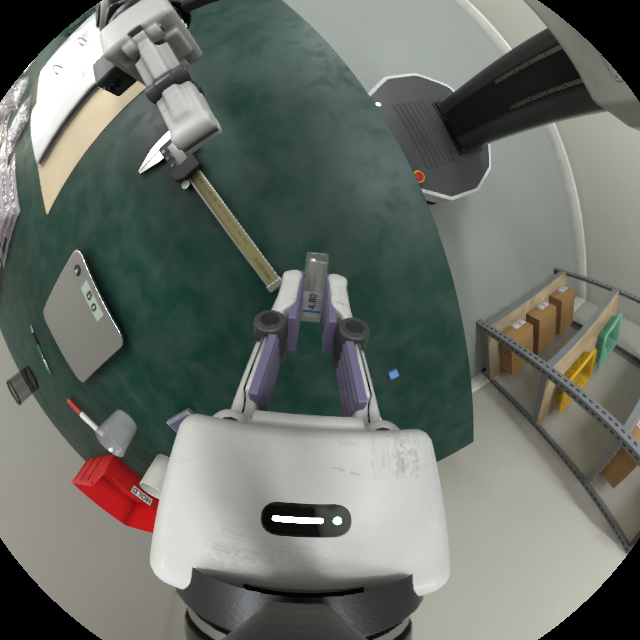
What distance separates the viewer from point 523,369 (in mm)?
1075

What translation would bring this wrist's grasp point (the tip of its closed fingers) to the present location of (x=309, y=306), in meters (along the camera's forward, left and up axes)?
(0.007, 0.002, -0.002)

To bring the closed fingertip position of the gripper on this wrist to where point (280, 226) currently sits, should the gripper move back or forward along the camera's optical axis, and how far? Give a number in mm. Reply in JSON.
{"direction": "forward", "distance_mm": 95}

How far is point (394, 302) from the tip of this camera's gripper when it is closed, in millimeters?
160

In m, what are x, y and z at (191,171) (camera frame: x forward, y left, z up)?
(0.189, 0.138, 0.160)

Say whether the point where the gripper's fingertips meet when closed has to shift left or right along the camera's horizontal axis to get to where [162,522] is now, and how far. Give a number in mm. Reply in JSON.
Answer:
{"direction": "left", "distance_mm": 30}

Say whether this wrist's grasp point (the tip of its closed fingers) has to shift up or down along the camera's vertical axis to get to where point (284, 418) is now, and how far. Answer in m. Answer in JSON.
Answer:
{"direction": "down", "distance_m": 0.038}

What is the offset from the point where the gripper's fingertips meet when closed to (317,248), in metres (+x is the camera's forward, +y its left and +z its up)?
(0.105, -0.002, 0.066)

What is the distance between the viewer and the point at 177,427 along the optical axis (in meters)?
0.311

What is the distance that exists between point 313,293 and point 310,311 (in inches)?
0.55

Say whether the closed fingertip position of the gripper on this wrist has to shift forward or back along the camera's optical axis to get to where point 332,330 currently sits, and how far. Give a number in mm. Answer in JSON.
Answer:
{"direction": "back", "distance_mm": 25}

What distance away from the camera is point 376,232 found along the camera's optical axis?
237 millimetres

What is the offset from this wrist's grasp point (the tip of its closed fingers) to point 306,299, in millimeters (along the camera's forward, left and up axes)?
(4, 4, 2)

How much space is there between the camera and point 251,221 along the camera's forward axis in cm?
22.7

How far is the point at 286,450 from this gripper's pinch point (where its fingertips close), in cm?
9.7

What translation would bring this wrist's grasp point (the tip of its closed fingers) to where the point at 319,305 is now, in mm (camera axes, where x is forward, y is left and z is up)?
(7, -4, -1)

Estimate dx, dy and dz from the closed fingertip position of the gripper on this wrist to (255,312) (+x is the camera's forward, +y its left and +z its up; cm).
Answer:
(12.7, 7.0, -0.2)

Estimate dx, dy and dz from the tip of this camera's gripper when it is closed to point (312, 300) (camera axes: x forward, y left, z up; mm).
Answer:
(4, 0, 1)

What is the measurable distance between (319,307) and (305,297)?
0.011 meters
